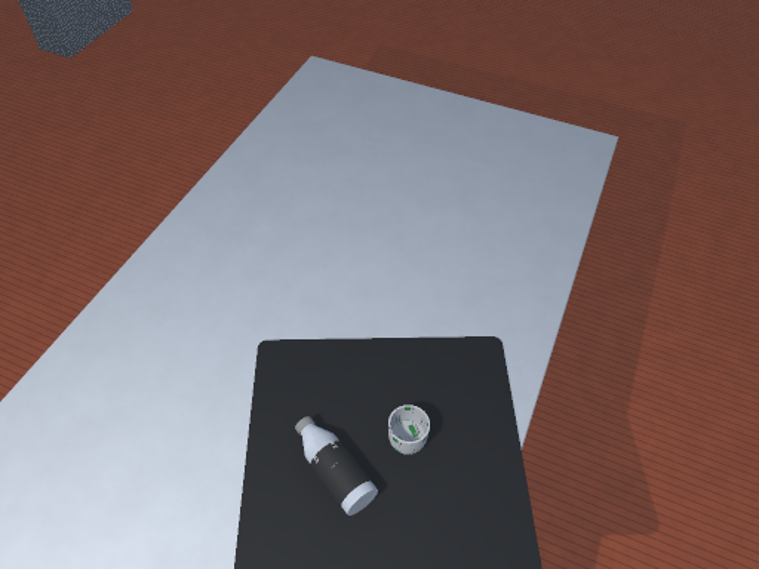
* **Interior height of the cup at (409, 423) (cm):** 4
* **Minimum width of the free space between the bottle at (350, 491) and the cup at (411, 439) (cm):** 7
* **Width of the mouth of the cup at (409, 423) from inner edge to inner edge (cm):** 6
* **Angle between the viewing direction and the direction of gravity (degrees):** 38
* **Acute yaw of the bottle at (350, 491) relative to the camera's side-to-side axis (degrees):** 52
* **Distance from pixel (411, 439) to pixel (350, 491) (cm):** 15
